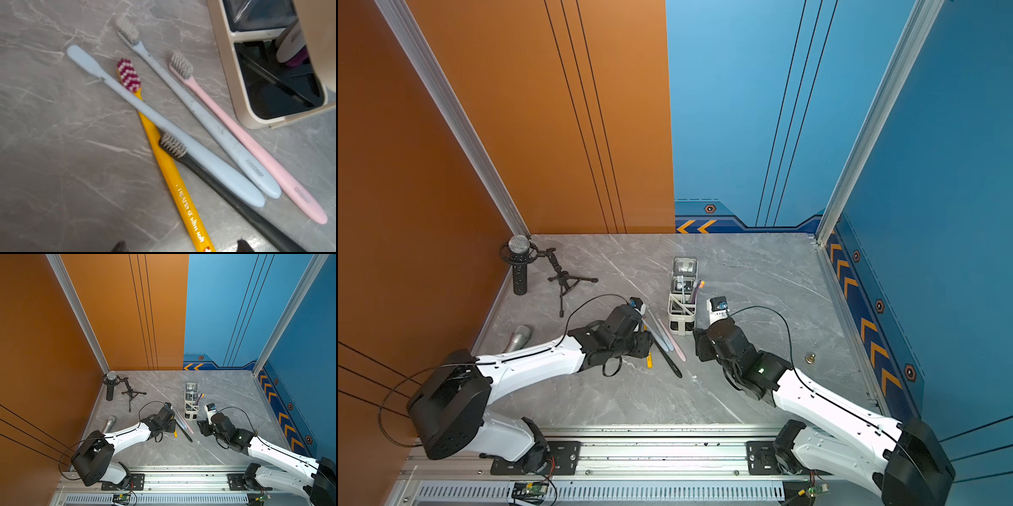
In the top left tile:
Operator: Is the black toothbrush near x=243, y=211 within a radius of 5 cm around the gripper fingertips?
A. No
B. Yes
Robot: A. No
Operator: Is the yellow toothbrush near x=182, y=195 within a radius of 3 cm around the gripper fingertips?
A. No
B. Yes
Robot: A. No
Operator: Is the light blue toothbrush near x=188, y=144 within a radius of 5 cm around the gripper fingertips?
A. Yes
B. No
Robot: B. No
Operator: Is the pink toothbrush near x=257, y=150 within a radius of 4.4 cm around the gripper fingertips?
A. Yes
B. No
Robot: B. No
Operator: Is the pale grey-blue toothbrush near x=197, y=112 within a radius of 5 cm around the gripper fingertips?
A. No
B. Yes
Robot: A. No
